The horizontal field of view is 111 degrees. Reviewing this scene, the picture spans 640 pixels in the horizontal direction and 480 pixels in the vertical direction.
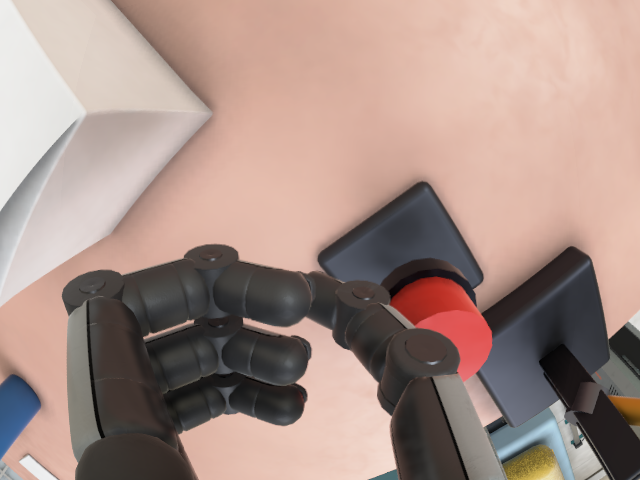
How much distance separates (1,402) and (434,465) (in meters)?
0.57

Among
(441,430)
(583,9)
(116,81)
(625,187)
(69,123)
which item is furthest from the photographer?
(625,187)

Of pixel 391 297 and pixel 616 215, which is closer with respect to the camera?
pixel 391 297

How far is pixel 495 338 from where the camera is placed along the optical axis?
23.3cm

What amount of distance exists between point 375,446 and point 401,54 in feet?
1.25

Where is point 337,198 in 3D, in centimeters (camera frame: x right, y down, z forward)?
(1.2, -2.9, 23.1)

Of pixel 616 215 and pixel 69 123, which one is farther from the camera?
pixel 616 215

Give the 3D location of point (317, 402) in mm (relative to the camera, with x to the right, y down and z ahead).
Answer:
(-2, 160, 299)

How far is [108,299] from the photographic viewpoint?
6.4 centimetres

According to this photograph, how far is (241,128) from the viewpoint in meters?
0.22

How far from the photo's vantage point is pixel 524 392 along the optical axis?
255 mm

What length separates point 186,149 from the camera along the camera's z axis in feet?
0.73

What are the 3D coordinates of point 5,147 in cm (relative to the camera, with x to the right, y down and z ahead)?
(-11.2, -3.3, 7.7)

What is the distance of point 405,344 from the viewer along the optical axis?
0.09m

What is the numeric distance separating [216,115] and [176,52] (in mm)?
60

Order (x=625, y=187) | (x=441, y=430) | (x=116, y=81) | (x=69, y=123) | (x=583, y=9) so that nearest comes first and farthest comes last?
(x=441, y=430) < (x=69, y=123) < (x=116, y=81) < (x=583, y=9) < (x=625, y=187)

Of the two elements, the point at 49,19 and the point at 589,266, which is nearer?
the point at 49,19

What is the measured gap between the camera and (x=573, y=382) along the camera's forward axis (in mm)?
196

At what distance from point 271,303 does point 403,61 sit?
0.630ft

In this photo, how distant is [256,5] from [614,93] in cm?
30.2

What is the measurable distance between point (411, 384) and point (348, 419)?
10.75 inches

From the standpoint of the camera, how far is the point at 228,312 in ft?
0.28

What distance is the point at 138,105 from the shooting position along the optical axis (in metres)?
0.12
